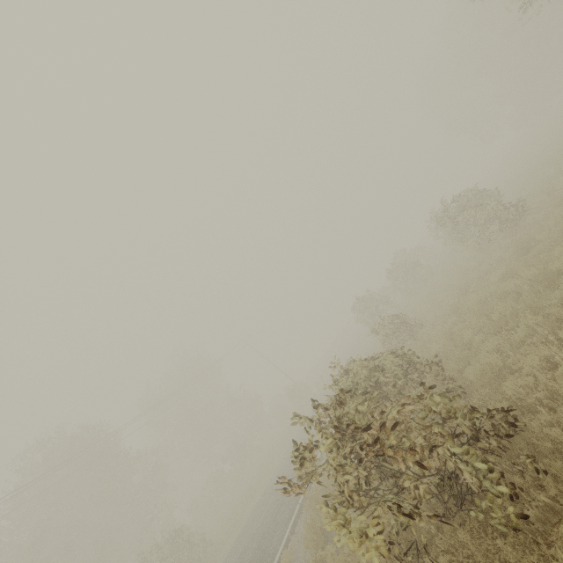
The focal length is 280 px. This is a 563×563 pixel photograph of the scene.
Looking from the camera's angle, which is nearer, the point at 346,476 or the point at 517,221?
the point at 346,476

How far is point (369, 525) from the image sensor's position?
4000mm

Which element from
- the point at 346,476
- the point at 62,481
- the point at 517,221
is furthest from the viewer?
the point at 62,481

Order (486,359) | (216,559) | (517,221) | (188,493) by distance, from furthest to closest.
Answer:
1. (188,493)
2. (216,559)
3. (517,221)
4. (486,359)

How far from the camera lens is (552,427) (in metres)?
4.34

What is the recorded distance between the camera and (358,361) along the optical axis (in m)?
7.62

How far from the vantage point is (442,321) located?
12.9 m

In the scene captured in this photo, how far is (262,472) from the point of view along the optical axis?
22.8 meters

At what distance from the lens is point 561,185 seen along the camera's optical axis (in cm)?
1173

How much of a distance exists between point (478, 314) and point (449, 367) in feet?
8.97

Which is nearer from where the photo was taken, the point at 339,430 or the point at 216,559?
the point at 339,430

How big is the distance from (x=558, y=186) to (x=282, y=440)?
2627 centimetres

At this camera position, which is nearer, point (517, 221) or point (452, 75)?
point (517, 221)

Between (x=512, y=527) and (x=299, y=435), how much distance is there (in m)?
19.5

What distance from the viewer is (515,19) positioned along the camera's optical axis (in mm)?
24016

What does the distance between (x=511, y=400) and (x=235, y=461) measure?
97.2 feet

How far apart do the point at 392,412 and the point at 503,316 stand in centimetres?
572

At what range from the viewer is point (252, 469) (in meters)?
29.8

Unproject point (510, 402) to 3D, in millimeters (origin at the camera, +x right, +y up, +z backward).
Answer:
(4461, -2355, -5480)
